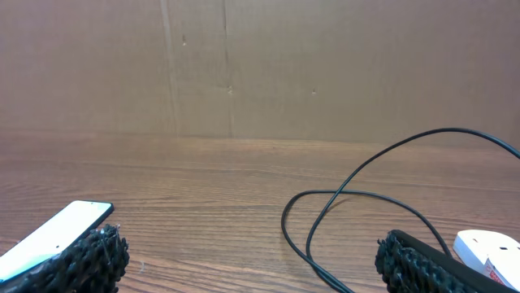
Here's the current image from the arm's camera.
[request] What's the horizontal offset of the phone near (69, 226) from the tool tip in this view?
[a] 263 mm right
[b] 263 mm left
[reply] [b]
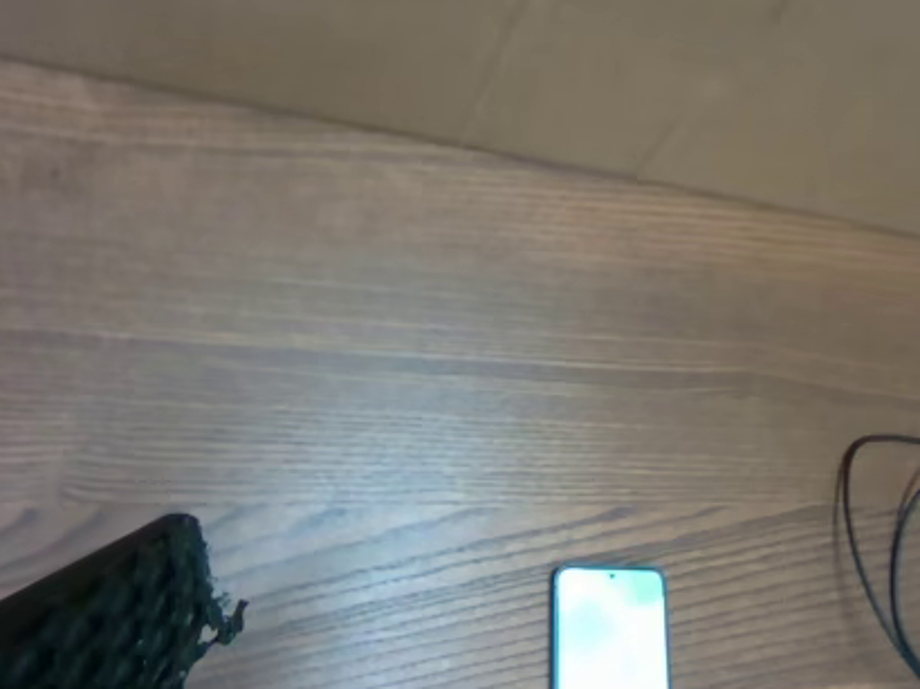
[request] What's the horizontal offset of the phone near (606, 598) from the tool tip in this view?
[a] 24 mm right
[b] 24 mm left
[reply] [a]
